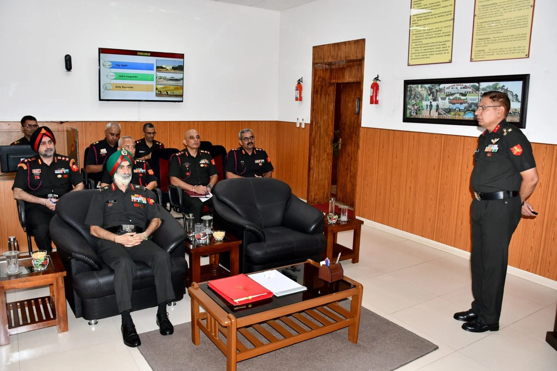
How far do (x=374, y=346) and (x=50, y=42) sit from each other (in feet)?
18.7

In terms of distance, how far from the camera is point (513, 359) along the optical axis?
2973 millimetres

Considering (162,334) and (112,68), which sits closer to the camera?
(162,334)

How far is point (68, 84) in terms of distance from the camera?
6.26 metres

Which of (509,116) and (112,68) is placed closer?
(509,116)

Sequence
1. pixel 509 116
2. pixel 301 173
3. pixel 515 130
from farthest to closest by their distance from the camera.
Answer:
pixel 301 173 > pixel 509 116 > pixel 515 130

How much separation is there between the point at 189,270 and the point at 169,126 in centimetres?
370

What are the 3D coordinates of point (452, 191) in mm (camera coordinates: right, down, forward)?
(1975, 66, 5062)

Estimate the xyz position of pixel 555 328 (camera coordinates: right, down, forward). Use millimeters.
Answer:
(1961, 1013, 3160)

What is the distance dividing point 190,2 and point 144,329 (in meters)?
5.45

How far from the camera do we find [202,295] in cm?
282

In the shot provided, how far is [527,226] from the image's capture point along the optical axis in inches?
173

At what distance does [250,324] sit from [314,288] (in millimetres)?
603

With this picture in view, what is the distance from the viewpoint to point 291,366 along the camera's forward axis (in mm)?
2820

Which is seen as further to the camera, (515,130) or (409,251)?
(409,251)

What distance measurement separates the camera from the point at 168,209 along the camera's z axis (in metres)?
6.50

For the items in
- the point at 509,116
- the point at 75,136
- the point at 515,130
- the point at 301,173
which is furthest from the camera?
the point at 301,173

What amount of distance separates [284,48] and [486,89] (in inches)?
160

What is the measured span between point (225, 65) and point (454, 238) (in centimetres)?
460

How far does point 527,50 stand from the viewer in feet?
13.9

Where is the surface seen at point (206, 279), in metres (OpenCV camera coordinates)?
(-0.66, 0.86, 4.08)

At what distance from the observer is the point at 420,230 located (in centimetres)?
552

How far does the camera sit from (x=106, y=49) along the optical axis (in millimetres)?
6375
